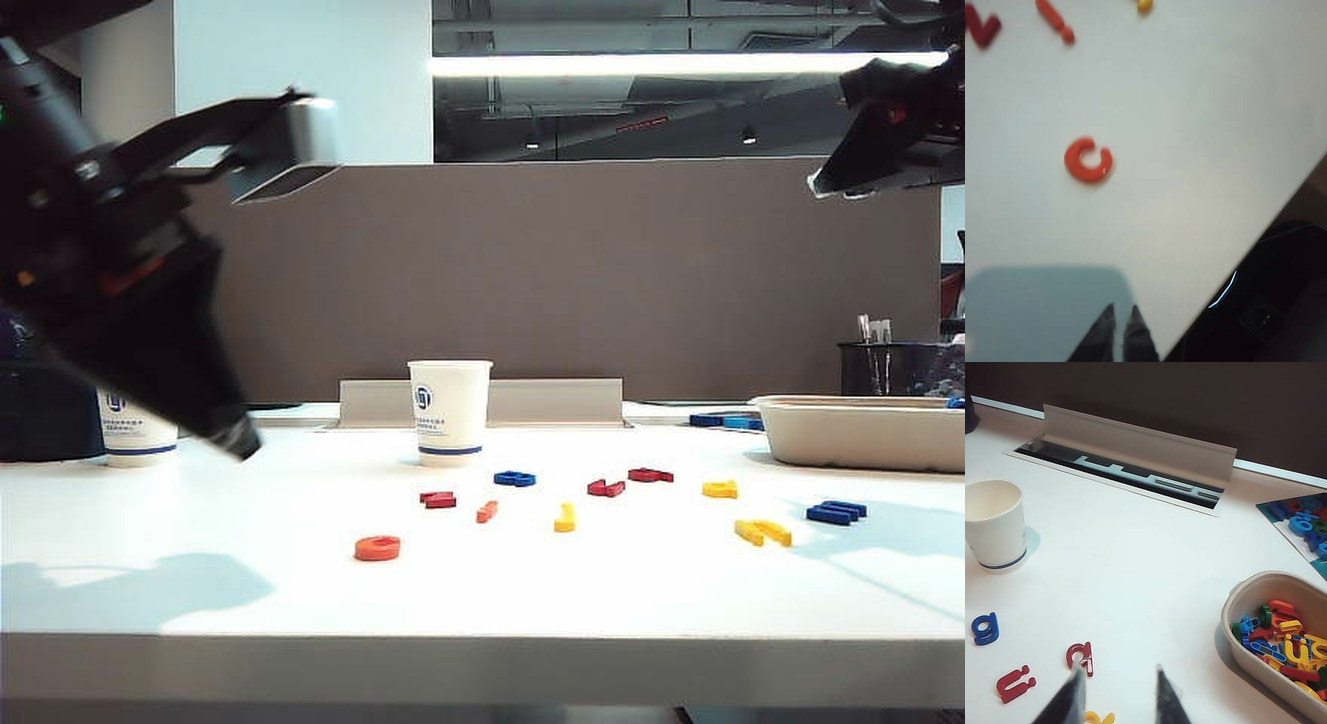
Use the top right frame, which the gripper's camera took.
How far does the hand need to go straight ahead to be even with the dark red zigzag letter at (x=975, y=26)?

approx. 14.1 cm

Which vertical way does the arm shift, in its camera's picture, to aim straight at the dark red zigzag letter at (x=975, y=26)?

up

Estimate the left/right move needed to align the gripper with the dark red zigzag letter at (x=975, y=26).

left: 9.1 cm

